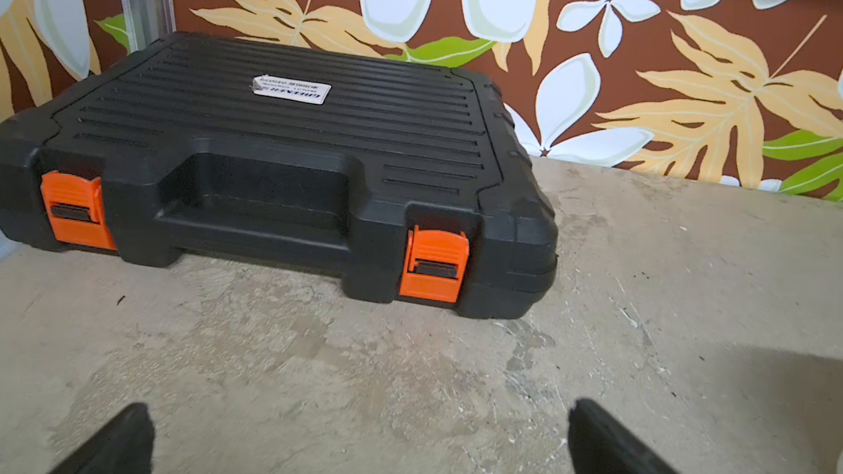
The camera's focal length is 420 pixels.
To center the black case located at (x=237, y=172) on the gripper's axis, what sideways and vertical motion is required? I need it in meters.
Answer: left: 0.08 meters, down: 0.03 meters
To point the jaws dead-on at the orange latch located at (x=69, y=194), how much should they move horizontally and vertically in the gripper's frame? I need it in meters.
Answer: left: 0.17 meters, down: 0.03 meters
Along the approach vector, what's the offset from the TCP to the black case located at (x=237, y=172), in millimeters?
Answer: 191 millimeters
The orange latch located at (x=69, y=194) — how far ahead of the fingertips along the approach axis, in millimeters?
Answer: 159 millimeters
